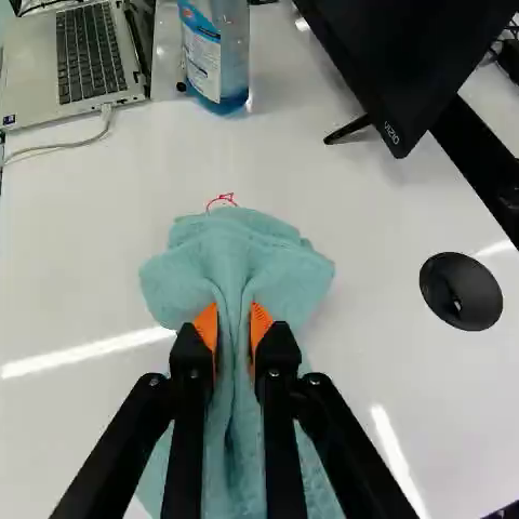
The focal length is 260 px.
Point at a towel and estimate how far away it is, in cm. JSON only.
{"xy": [231, 256], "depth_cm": 20.8}
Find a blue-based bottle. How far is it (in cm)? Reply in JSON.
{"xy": [214, 24], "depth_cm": 28.4}
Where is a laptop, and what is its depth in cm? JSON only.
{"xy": [77, 58], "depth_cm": 42.0}
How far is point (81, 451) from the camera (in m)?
0.23
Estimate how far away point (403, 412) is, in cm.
24.0
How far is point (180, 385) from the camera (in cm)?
12.1
